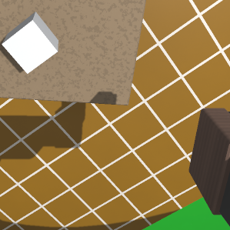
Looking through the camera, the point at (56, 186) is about 12 in away.
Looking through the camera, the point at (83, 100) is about 8 in away.
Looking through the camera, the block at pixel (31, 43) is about 6 in away.
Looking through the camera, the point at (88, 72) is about 8 in away.
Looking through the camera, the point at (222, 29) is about 10 in away.
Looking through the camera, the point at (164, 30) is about 10 in away.
